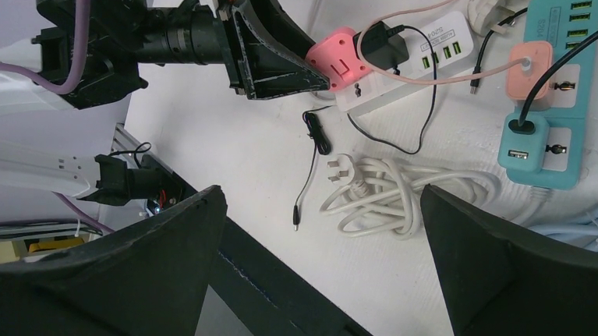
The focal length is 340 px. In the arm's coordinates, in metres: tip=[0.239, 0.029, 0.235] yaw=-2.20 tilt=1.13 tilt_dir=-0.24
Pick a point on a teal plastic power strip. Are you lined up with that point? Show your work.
Teal plastic power strip: pixel (564, 10)
Spot straight below the gripper: (469, 190)
Error right in the image ≈ 0.086 m
Error up in the image ≈ 0.140 m
Image right, in the arm's axes = (cos(yaw), sin(yaw)) = (cos(-2.20), sin(-2.20)) = (-0.589, -0.808)
Image up, in the arm's axes = (-sin(yaw), cos(yaw)) = (0.808, -0.589)
Move = error right × image right + error up × image up = 0.086 × (-0.589, -0.808) + 0.140 × (0.808, -0.589) = (0.062, -0.152) m
Goal = tip + move = (0.239, 0.029) + (0.062, -0.152) = (0.301, -0.123) m
Distance to move = √(0.062² + (-0.152)²) = 0.164 m
Lined up (within 0.02 m)? 0.164 ≥ 0.02, so no
